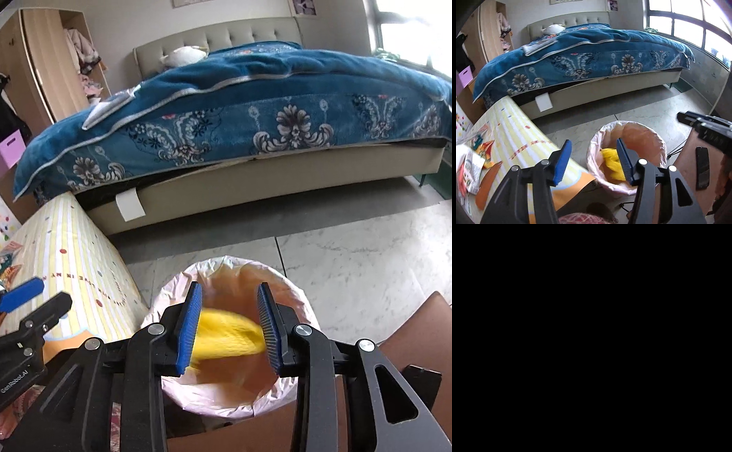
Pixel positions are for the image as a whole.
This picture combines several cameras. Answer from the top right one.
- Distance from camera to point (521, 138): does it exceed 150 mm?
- yes
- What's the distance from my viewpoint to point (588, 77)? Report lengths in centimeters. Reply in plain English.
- From where the picture was taken, point (588, 77) is about 52.8 cm away.
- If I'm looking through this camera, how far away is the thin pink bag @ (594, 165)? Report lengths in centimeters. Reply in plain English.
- The distance between the lens and the thin pink bag @ (594, 165) is 29.0 cm.
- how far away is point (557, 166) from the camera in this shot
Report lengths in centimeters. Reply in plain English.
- Looking through the camera, point (557, 166) is about 6.8 cm away.
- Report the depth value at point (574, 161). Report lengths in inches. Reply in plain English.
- Seen from the camera, point (574, 161) lies at a depth of 22.1 in.
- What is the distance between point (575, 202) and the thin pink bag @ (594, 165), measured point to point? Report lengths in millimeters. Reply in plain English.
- The direct distance between point (575, 202) and the thin pink bag @ (594, 165) works out to 310 mm.
